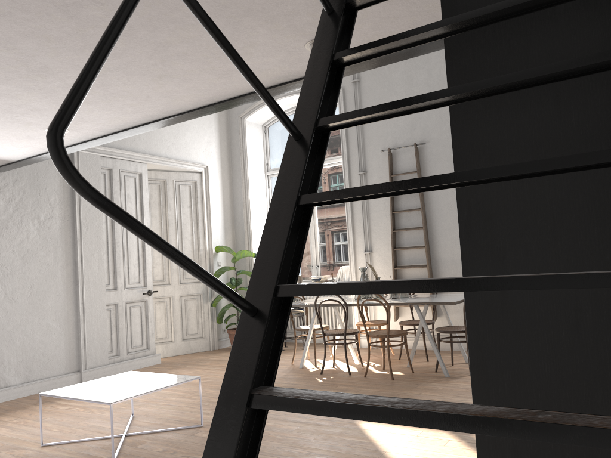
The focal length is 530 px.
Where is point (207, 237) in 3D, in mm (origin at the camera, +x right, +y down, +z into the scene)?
(-1548, 65, 8397)

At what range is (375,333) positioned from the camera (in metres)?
5.72

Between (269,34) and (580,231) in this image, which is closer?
(580,231)

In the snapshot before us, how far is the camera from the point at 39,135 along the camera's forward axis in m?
4.44

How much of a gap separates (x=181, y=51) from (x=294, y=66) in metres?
0.71

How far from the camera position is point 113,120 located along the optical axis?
4173 millimetres

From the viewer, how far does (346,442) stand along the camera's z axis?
3635 millimetres

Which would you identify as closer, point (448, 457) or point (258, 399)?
point (258, 399)

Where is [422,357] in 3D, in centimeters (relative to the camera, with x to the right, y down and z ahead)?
(145, 154, 657)

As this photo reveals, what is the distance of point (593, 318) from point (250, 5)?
77.2 inches

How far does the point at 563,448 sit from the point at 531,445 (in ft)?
0.28

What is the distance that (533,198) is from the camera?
1.58 m

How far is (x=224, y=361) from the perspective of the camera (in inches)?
282

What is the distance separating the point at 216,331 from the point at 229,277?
929 millimetres

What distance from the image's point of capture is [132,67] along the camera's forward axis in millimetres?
3137

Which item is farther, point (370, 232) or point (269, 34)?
point (370, 232)

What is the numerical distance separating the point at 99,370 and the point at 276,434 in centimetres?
353

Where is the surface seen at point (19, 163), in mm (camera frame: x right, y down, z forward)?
(-2901, -715, 5365)

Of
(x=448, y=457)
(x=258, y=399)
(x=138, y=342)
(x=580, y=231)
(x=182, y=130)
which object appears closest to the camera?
(x=258, y=399)

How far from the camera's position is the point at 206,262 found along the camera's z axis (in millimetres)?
8327

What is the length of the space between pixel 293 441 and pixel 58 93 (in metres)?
2.85

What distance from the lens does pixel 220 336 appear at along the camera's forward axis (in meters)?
8.45

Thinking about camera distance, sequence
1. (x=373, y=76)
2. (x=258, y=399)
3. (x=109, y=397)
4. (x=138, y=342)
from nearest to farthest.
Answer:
(x=258, y=399)
(x=109, y=397)
(x=138, y=342)
(x=373, y=76)
